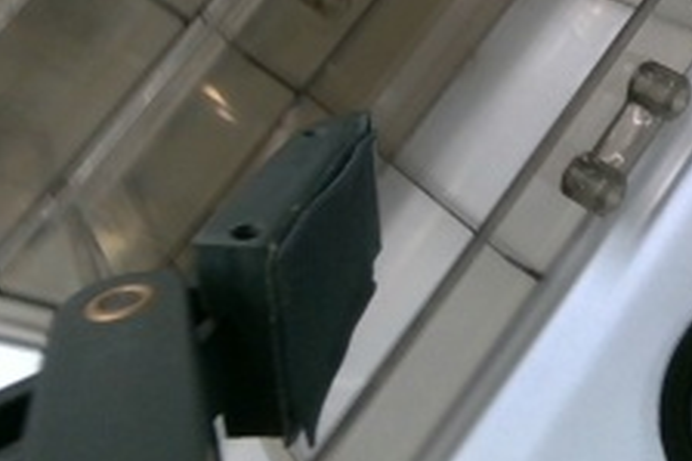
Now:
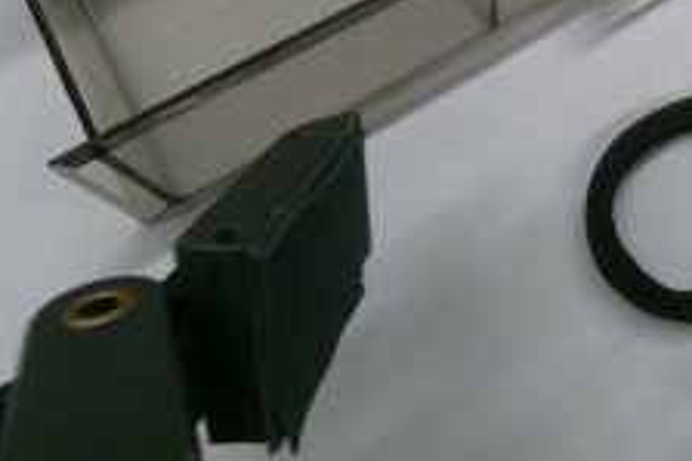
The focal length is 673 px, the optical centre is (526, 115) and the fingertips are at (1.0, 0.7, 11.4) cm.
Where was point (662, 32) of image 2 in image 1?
[690, 212]
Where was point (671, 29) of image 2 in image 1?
out of view
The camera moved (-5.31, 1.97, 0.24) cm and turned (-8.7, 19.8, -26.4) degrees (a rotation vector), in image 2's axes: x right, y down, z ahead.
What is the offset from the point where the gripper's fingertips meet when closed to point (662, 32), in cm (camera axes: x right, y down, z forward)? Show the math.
In image 1: (690, 212)
Lens distortion: small
With the camera's turn undone = (690, 212) rotated by (8.7, -19.8, 26.4) degrees = (426, 120)
Disparity in x = 426 − 662 = -236 px
Pixels from centre = 426 − 526 = -100 px
Depth = (focal length × move right − pixels from centre × move ahead) ÷ disparity = (673 × (-5.31) − (-100) × 0.24) ÷ (-236) = (-3573.63 − (-24)) ÷ (-236) = -3549.63 ÷ (-236) = 15.0 cm
Right of the camera = (x − centre x) × depth ÷ focal length = (662 − 526) × 15.0 ÷ 673 = 3.0 cm
Down from the camera = (y − centre y) × depth ÷ focal length = (32 − 115) × 15.0 ÷ 673 = -1.8 cm
From the fingertips = (right, down, depth) − fingertips = (3.0, -1.8, 15.0) − (1.0, 0.7, 11.4) = (2.0, -2.5, 3.6) cm
Would the fingertips close on that exact spot? no
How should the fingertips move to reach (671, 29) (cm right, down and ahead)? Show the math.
In image 1: out of view, so can't triangulate
Estimated depth ≈ 15.0 cm
Right of the camera = (x − centre x) × depth ÷ focal length = (671 − 526) × 15.0 ÷ 673 = 3.2 cm
Down from the camera = (y − centre y) × depth ÷ focal length = (29 − 115) × 15.0 ÷ 673 = -1.9 cm
From the fingertips = (right, down, depth) − fingertips = (3.2, -1.9, 15.0) − (1.0, 0.7, 11.4) = (2.2, -2.6, 3.6) cm
Would the fingertips close on that exact spot? no
